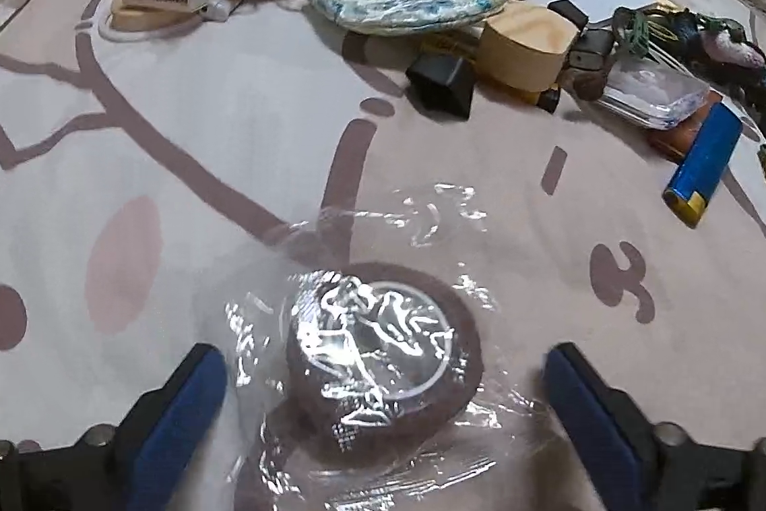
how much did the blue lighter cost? can't tell from the photo
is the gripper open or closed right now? it's open, with a wide gap between the two fingers.
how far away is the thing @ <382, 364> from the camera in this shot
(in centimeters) 10.3 centimeters
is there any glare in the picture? yes, the clear plastic wrapping has bright shiny reflections on it.
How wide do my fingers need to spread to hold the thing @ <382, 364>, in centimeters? 5.3 centimeters
